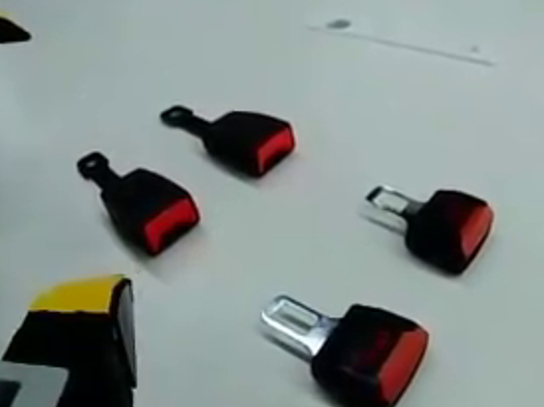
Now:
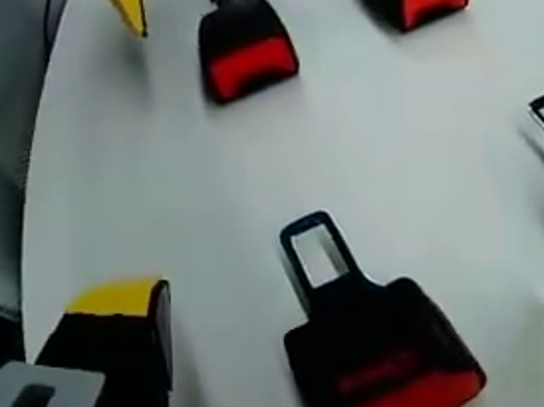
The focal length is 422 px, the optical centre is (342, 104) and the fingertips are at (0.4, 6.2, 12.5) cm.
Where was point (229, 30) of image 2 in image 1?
[142, 199]
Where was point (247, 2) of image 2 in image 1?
[134, 176]
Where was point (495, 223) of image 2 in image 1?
[375, 268]
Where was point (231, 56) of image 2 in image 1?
[155, 217]
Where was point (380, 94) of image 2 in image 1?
[263, 221]
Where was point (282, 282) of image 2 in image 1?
[271, 348]
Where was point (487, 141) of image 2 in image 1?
[345, 229]
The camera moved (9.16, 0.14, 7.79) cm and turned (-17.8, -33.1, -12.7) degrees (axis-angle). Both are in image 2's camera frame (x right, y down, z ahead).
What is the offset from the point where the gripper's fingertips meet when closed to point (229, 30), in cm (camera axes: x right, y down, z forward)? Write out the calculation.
Match in image 1: (142, 199)
Lens distortion: too large to triangulate
Estimated depth: about 22.6 cm
Right of the camera: about -6.3 cm
Down from the camera: about -4.1 cm
Offset = (right, down, depth) - fingertips = (-6.3, -4.1, 22.6) - (0.4, 6.2, 12.5) = (-6.7, -10.3, 10.1) cm
Is that point where the fingertips would close? no
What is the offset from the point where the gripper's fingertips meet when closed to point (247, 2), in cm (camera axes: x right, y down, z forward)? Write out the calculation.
Match in image 1: (134, 176)
Lens distortion: too large to triangulate
Estimated depth: about 25.2 cm
Right of the camera: about -5.9 cm
Down from the camera: about -6.3 cm
Offset = (right, down, depth) - fingertips = (-5.9, -6.3, 25.2) - (0.4, 6.2, 12.5) = (-6.3, -12.5, 12.7) cm
Is that point where the fingertips would close? no
